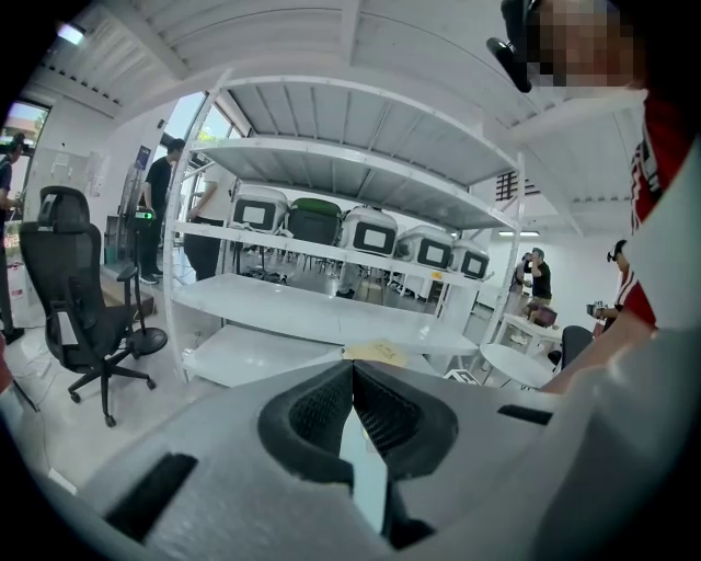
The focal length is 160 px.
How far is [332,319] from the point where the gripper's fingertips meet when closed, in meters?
0.83

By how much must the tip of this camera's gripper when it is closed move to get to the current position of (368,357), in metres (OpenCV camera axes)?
(0.060, 0.218, 0.421)

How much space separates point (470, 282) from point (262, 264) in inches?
126.91

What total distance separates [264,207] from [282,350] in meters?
1.07

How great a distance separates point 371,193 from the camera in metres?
1.05

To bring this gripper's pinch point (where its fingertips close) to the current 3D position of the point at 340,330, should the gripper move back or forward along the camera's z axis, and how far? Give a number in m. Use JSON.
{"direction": "forward", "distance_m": 0.702}

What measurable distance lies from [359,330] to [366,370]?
0.80m

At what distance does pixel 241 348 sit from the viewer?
110.3 cm

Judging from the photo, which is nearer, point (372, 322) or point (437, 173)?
point (372, 322)

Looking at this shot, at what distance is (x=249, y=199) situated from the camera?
75.1cm

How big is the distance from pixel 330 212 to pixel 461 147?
953 mm

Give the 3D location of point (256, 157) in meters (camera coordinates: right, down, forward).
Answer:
(-0.489, -0.648, 0.697)

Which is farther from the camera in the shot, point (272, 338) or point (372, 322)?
point (272, 338)

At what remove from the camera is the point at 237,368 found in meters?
0.91

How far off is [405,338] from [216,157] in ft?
4.91

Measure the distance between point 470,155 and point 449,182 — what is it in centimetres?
43.6

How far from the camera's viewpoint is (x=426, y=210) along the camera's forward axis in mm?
1103

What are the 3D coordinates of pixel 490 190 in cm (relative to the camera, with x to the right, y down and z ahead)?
(130.4, -81.8, 113.9)

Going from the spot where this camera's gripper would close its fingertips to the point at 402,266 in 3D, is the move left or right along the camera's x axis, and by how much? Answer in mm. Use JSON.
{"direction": "right", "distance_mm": 233}

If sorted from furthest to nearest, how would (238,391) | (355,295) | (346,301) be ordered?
(355,295), (346,301), (238,391)

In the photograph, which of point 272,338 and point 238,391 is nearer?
point 238,391

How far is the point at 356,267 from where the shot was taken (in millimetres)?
2647

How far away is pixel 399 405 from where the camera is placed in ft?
0.22

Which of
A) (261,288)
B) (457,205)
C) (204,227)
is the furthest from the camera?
(261,288)

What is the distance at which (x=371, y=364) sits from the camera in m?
0.10

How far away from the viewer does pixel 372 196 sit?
111.7 cm

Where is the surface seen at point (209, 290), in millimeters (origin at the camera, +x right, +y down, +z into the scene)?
(-844, 75, 831)
